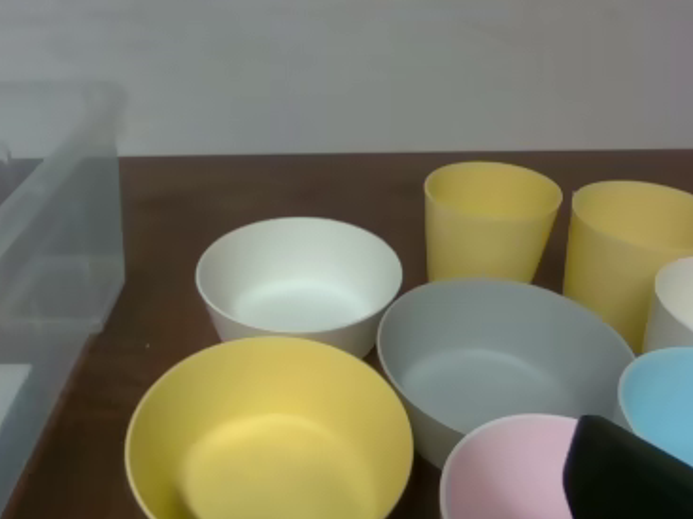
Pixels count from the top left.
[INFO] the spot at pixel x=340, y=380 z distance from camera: 298 mm
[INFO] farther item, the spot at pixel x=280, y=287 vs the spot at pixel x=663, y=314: the spot at pixel x=280, y=287
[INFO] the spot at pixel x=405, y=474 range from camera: 241 mm
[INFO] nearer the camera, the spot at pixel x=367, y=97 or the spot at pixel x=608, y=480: the spot at pixel x=608, y=480
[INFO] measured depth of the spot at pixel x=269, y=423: 309 mm
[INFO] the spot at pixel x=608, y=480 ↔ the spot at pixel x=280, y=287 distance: 325 mm
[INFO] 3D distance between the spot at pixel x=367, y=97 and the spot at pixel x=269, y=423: 377 mm
